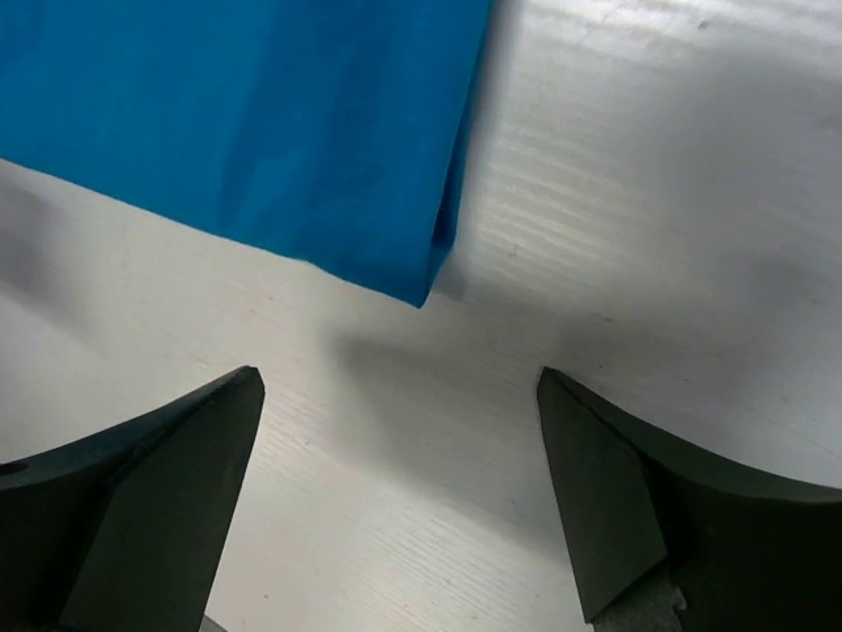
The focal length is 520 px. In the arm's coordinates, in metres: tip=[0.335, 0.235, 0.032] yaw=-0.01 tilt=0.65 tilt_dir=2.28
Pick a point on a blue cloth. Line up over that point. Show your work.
Blue cloth: pixel (294, 128)
Spot straight below the gripper: (427, 356)
Error right in the picture: about -0.032 m
Error up in the picture: about 0.068 m
Picture right, in the arm's axes = (cos(yaw), sin(yaw)) = (cos(-0.01), sin(-0.01)) = (1.000, -0.010)
Picture up, in the arm's axes = (-sin(yaw), cos(yaw)) = (0.010, 1.000)
Move = error right * picture right + error up * picture up = -0.032 * (1.000, -0.010) + 0.068 * (0.010, 1.000) = (-0.031, 0.068) m
Goal = tip + move = (0.335, 0.235) + (-0.031, 0.068) = (0.304, 0.303) m
Distance to move = sqrt((-0.031)^2 + 0.068^2) = 0.075 m
Lined up to begin with (within 0.02 m)? 0.075 >= 0.02, so no
